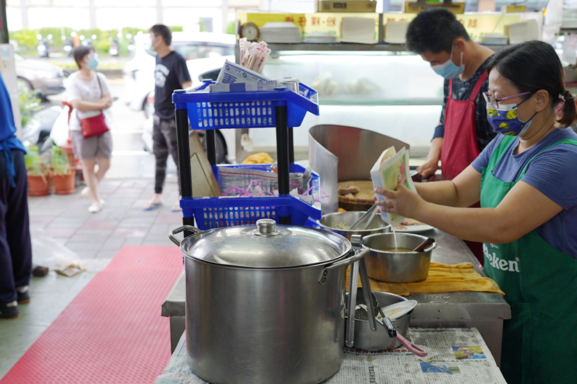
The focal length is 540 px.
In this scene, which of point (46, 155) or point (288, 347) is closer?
point (288, 347)

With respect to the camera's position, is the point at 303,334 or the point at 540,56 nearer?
the point at 303,334

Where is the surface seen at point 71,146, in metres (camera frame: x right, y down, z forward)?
(-2.77, -0.59, 6.91)

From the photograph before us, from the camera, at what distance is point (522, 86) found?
1.65 m

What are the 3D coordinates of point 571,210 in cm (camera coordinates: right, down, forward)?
(84, 6, 162)

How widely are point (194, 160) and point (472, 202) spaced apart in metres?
1.11

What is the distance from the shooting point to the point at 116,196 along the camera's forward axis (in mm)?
6731

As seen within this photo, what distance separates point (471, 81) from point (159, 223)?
12.6 feet

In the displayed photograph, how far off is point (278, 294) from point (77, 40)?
21.1 meters

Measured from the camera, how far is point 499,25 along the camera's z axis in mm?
4493

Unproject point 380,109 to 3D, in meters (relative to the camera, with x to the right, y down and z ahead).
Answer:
(0.75, -0.67, 4.44)

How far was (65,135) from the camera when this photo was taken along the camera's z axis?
23.5 ft

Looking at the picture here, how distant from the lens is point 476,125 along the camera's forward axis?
280cm

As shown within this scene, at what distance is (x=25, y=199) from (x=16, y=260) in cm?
45

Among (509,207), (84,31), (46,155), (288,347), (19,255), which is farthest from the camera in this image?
(84,31)

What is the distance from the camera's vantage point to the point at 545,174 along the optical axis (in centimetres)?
158

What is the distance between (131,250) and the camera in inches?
195

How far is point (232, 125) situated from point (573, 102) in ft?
3.50

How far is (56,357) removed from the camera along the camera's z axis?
10.4ft

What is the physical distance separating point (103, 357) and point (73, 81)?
361 centimetres

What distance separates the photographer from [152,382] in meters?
2.88

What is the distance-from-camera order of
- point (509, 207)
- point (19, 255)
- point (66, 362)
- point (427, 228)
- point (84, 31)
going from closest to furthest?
point (509, 207) → point (427, 228) → point (66, 362) → point (19, 255) → point (84, 31)

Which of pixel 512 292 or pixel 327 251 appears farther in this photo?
pixel 512 292
